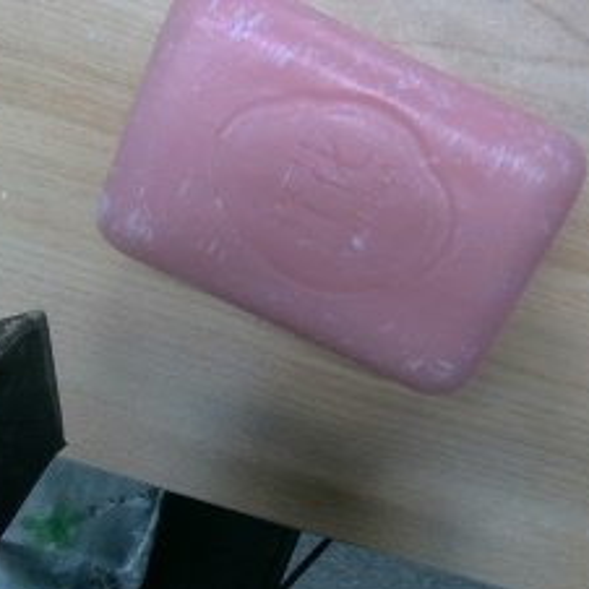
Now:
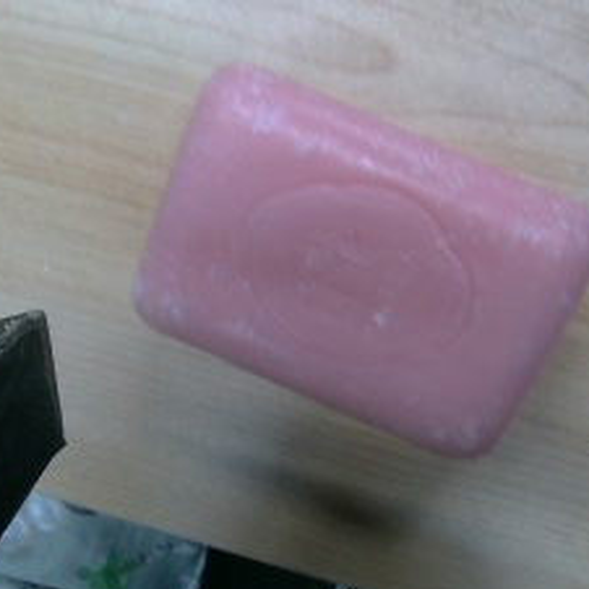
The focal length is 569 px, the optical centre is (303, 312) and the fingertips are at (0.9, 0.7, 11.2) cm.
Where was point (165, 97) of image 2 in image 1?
[136, 14]
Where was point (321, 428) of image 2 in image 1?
[291, 361]
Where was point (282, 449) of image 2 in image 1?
[250, 387]
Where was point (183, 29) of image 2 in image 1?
out of view
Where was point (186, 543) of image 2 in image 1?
[139, 495]
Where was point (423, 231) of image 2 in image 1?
[405, 151]
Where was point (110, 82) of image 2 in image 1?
out of view
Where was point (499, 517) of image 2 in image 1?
[465, 462]
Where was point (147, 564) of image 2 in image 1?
[96, 516]
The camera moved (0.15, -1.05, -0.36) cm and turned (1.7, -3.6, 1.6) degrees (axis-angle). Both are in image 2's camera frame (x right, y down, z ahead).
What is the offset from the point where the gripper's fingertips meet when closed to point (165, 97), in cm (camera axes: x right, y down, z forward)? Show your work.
Match in image 1: (136, 14)
Lens distortion: small
With the camera's turn undone = (136, 14) rotated by (-1.7, 3.6, -1.6) degrees = (169, 44)
Disparity in y = 44 − 97 = -53 px
Pixels from centre = 44 − 312 = -268 px
Depth = (focal length × move down − pixels from centre × move ahead) ÷ disparity = (569 × (-1.05) − (-268) × (-0.36)) ÷ (-53) = (-597.45 − 96.48) ÷ (-53) = -693.93 ÷ (-53) = 13.1 cm
Right of the camera = (x − centre x) × depth ÷ focal length = (165 − 303) × 13.1 ÷ 569 = -3.2 cm
Down from the camera = (y − centre y) × depth ÷ focal length = (97 − 312) × 13.1 ÷ 569 = -4.9 cm
From the fingertips = (right, down, depth) − fingertips = (-3.2, -4.9, 13.1) − (0.9, 0.7, 11.2) = (-4.1, -5.6, 1.9) cm
Would the fingertips close on that exact spot? no
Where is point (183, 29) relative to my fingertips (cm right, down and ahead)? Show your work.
Match in image 1: out of view, so can't triangulate
Estimated depth ≈ 12.3 cm
Right of the camera = (x − centre x) × depth ÷ focal length = (183 − 303) × 12.3 ÷ 569 = -2.6 cm
Down from the camera = (y − centre y) × depth ÷ focal length = (29 − 312) × 12.3 ÷ 569 = -6.1 cm
From the fingertips = (right, down, depth) − fingertips = (-2.6, -6.1, 12.3) − (0.9, 0.7, 11.2) = (-3.5, -6.8, 1.1) cm
Would the fingertips close on that exact spot? no
